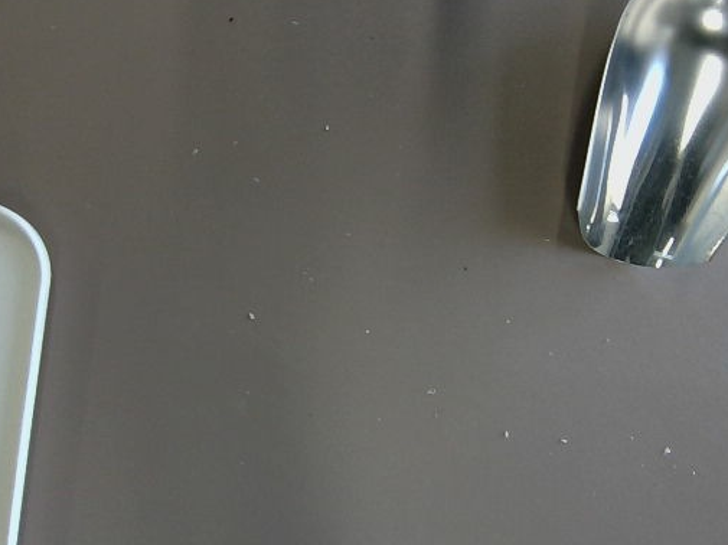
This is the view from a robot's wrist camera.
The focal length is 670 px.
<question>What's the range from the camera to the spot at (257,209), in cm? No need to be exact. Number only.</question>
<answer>32</answer>
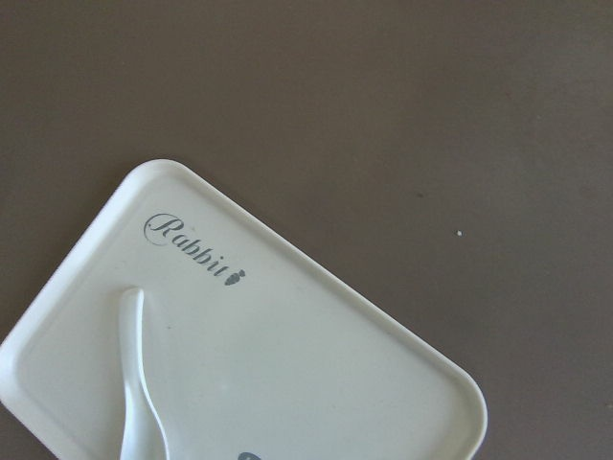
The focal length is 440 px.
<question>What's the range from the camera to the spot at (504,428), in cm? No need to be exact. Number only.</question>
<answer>29</answer>
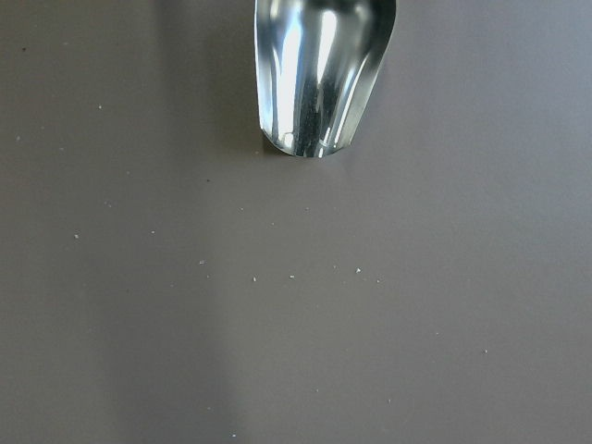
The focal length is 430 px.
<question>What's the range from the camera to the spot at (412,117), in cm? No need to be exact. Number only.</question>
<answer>33</answer>
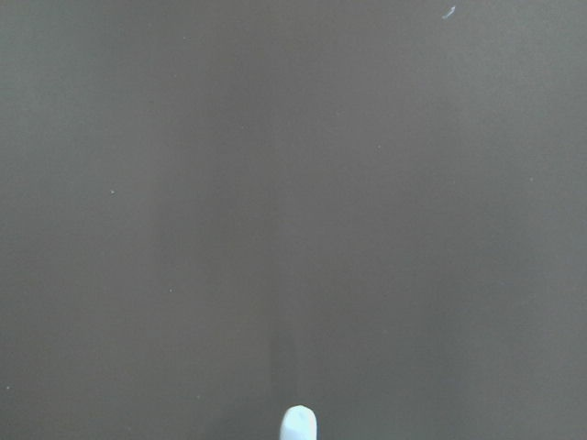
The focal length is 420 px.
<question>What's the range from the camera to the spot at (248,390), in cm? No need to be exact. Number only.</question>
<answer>28</answer>
